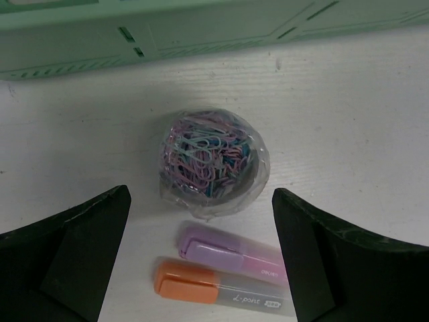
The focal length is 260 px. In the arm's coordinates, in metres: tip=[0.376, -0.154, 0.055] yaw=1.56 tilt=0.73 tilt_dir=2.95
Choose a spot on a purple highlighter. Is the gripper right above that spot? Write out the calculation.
Purple highlighter: at (231, 253)
Going straight down, the gripper lands at: (199, 192)
Gap right in the picture ≈ 0.024 m
Gap up in the picture ≈ -0.051 m
Picture right, in the arm's axes = (cos(yaw), sin(yaw)) = (cos(1.56), sin(1.56)) = (0.011, 1.000)
Picture up, in the arm's axes = (-sin(yaw), cos(yaw)) = (-1.000, 0.011)
Move = gap right × picture right + gap up × picture up = 0.024 × (0.011, 1.000) + (-0.051) × (-1.000, 0.011) = (0.051, 0.023) m
Goal = tip + move = (0.376, -0.154) + (0.051, 0.023) = (0.427, -0.131) m
Length of the move = √(0.051² + 0.023²) = 0.056 m
Lined up (within 0.02 m)? 0.056 ≥ 0.02, so no
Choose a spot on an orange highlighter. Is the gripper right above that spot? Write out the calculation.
Orange highlighter: at (214, 286)
Going straight down, the gripper lands at: (199, 192)
Gap right in the picture ≈ 0.012 m
Gap up in the picture ≈ -0.077 m
Picture right, in the arm's axes = (cos(yaw), sin(yaw)) = (cos(1.56), sin(1.56)) = (0.011, 1.000)
Picture up, in the arm's axes = (-sin(yaw), cos(yaw)) = (-1.000, 0.011)
Move = gap right × picture right + gap up × picture up = 0.012 × (0.011, 1.000) + (-0.077) × (-1.000, 0.011) = (0.077, 0.011) m
Goal = tip + move = (0.376, -0.154) + (0.077, 0.011) = (0.453, -0.143) m
Length of the move = √(0.077² + 0.011²) = 0.078 m
Lined up (within 0.02 m)? 0.078 ≥ 0.02, so no
